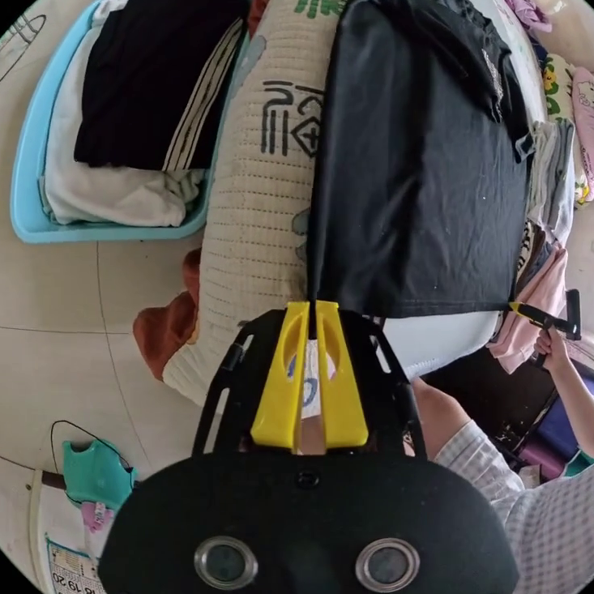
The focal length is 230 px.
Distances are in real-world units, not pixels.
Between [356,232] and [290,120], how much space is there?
117 millimetres

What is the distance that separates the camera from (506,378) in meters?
0.953

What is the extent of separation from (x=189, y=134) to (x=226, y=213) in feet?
0.843

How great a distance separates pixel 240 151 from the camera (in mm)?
170

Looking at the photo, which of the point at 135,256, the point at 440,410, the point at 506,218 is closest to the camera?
the point at 506,218

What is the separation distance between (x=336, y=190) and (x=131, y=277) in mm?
640

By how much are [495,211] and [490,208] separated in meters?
0.029

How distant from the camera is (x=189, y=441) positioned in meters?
0.822

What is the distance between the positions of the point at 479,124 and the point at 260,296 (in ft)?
1.351

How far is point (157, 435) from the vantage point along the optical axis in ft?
2.468

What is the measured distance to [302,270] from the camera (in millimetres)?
198

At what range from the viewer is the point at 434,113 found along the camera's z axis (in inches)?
7.25

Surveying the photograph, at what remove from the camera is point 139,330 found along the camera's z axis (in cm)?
36.0

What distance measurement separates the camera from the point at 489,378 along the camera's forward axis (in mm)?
1058

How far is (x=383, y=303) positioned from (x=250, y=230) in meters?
0.154

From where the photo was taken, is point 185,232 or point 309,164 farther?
point 185,232

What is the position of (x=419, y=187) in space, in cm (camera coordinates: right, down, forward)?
(13.1, -11.9, 20.6)

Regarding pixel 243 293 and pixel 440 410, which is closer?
pixel 243 293

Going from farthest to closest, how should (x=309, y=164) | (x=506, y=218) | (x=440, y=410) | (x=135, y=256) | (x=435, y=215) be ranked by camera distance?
(x=135, y=256) → (x=440, y=410) → (x=506, y=218) → (x=435, y=215) → (x=309, y=164)

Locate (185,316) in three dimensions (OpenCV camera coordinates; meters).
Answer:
(-0.179, 0.031, 0.339)

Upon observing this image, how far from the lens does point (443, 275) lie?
0.267 meters

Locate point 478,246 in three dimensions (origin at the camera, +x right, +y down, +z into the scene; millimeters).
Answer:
(300, -85, 296)

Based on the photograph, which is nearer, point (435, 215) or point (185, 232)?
point (435, 215)
